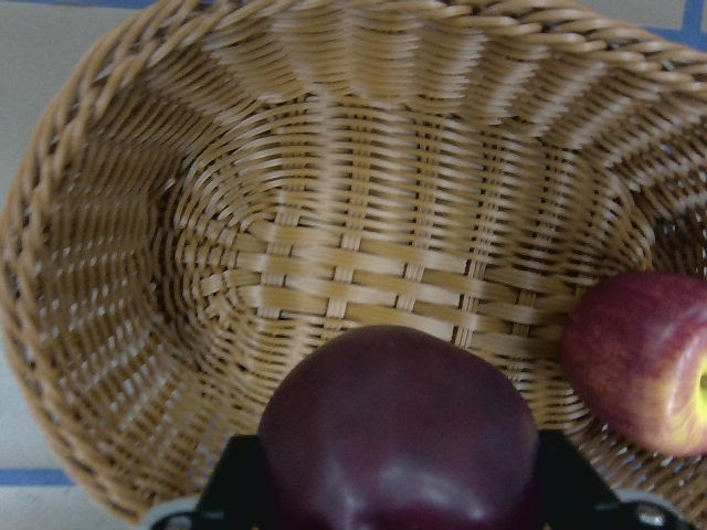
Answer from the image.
What depth would a depth sensor at the camera report for pixel [402, 105]?
Answer: 245mm
In this image, is pixel [635, 71] over 400mm away from the camera? Answer yes or no.
Answer: No
Depth estimate for pixel [547, 437], please.
Answer: 142mm
How much distance separates the camera from pixel [245, 149]?
Answer: 242mm
Would you say pixel [549, 71] is behind pixel [238, 320], depth-wise, from the camera's view? Answer yes or no.
Answer: No
What distance is pixel [635, 134] from the camera at?
Answer: 234mm
